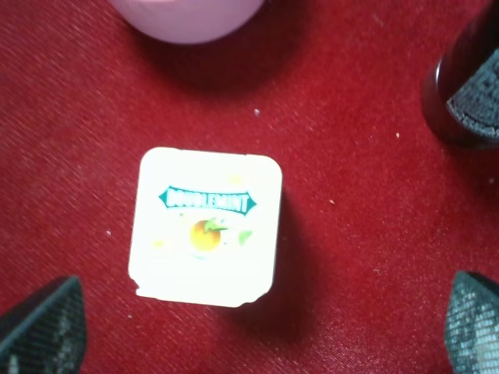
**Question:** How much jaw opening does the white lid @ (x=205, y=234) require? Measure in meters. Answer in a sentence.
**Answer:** Width-wise, the white lid @ (x=205, y=234) comes in at 0.040 meters.

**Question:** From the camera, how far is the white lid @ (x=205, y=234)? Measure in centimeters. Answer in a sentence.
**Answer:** From the viewpoint of this photo, the white lid @ (x=205, y=234) is 13.4 centimeters away.

